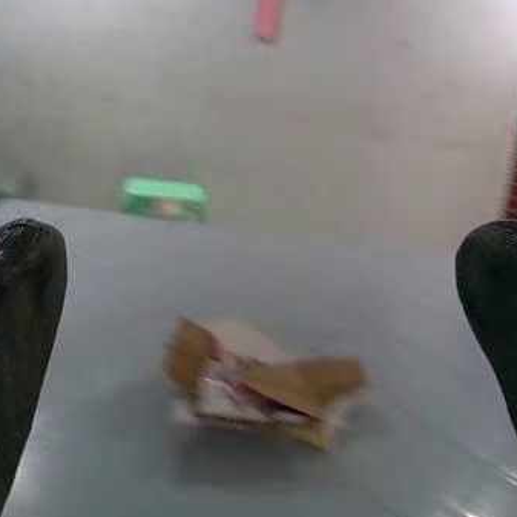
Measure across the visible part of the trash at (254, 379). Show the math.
Real span ≈ 14.3 cm
Endpoints: (165, 362), (352, 399)
Apparent span = √((352 − 165)² + (399 − 362)²) = 191 px
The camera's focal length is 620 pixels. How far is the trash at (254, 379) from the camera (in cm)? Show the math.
Depth = focal length × real span / apparent span = 620 × 14.3 / 191 = 46.4 cm
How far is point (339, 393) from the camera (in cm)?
46.7
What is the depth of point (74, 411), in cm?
43.8
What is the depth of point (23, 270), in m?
0.078
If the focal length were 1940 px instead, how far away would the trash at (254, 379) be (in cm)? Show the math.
Depth = focal length × real span / apparent span = 1940 × 14.3 / 191 = 145.2 cm
